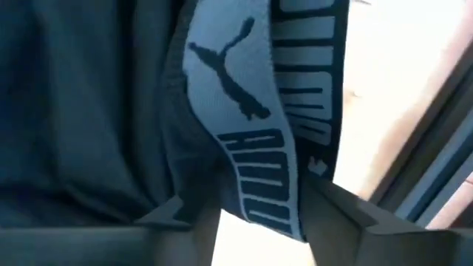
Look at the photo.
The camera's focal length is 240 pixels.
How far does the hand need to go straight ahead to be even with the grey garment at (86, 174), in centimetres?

1.3 cm

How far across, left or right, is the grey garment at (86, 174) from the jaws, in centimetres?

left by 9.0 cm

